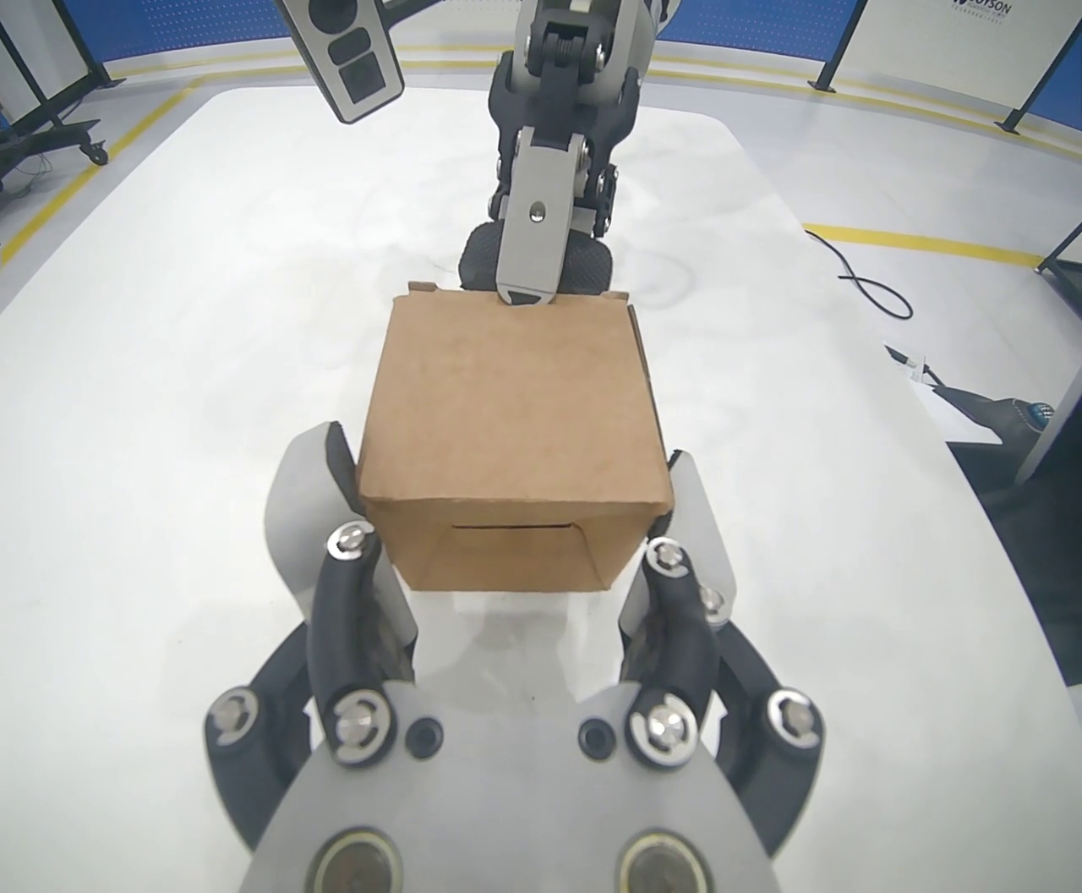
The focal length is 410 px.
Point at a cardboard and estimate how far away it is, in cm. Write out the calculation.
Position in the image: (512, 463)
Edge pixels: (364, 436), (661, 439)
Span in pixels = sqrt((661 - 364)^2 + (439 - 436)^2) = 297 px
Physical span: about 7.7 cm
Depth = focal length * physical span / span in pixels = 410 * 7.7 / 297 = 10.6 cm
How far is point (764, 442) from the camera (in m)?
0.21
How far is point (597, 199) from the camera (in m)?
0.15
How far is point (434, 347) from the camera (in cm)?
12.3
